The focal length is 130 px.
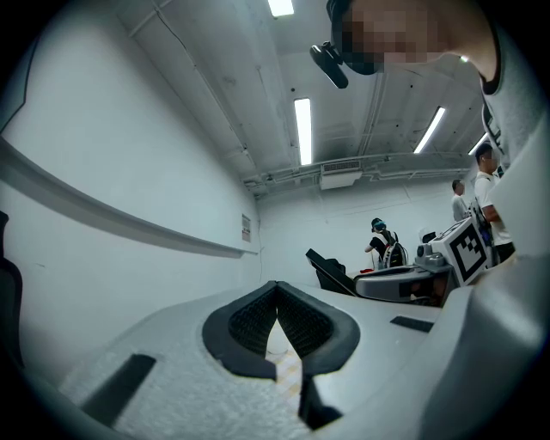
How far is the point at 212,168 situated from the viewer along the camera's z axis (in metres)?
1.820

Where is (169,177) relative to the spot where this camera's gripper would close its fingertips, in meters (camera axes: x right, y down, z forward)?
(-1.079, -0.468, 0.958)

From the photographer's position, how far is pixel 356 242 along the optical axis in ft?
8.975

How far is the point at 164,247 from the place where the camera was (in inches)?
41.08

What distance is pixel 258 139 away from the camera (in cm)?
217.9

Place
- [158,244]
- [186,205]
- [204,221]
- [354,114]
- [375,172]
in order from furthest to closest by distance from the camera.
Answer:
[375,172] > [354,114] > [204,221] > [186,205] > [158,244]

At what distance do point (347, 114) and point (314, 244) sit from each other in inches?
109.60

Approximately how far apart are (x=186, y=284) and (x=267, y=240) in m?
2.177

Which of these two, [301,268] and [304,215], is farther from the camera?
[304,215]

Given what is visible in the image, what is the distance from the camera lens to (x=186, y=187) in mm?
1297

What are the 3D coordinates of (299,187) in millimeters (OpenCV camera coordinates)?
(647, -833, 3437)

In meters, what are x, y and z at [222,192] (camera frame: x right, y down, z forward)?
(-0.871, -0.416, 2.007)

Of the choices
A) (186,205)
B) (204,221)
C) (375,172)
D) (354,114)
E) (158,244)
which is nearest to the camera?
(158,244)

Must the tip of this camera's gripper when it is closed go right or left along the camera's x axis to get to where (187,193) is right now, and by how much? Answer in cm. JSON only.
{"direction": "left", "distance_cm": 100.7}

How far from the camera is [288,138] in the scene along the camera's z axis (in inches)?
81.75

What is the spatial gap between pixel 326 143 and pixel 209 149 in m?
2.326

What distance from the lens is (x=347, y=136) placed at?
2261 millimetres

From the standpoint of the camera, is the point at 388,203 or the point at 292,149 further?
the point at 388,203

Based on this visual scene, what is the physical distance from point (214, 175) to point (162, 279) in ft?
5.095

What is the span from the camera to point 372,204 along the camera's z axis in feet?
9.457

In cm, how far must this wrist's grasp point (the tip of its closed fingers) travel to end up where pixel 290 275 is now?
301.0

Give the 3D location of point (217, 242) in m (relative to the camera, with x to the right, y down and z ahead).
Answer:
(-0.809, 0.343, 1.714)

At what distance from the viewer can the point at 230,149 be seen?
207.9 centimetres

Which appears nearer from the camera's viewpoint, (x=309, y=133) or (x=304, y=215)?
(x=309, y=133)

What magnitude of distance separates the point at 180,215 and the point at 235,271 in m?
1.459

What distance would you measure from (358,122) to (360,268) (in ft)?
10.184

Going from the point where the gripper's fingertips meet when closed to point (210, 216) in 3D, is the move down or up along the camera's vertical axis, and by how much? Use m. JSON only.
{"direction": "up", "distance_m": 0.083}
